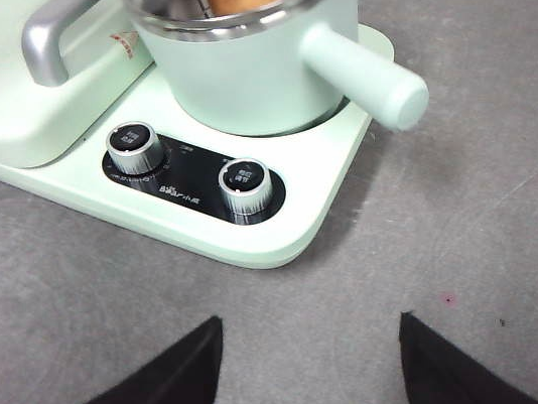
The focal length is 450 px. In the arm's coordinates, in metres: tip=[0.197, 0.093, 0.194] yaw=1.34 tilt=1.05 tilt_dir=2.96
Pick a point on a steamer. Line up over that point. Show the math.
Steamer: at (251, 72)
Going straight down, the gripper lands: below the picture
Gap right in the picture ≈ -0.041 m
Gap up in the picture ≈ 0.199 m
Picture right, in the arm's axes = (cos(yaw), sin(yaw)) = (cos(1.34), sin(1.34)) = (0.229, 0.973)
Picture up, in the arm's axes = (-sin(yaw), cos(yaw)) = (-0.973, 0.229)
Move = gap right * picture right + gap up * picture up = -0.041 * (0.229, 0.973) + 0.199 * (-0.973, 0.229) = (-0.203, 0.006) m
Goal = tip + move = (0.197, 0.093) + (-0.203, 0.006) = (-0.006, 0.099) m
Distance to move = sqrt((-0.203)^2 + 0.006^2) = 0.203 m
Lined up already (within 0.02 m)? 0.203 >= 0.02, so no
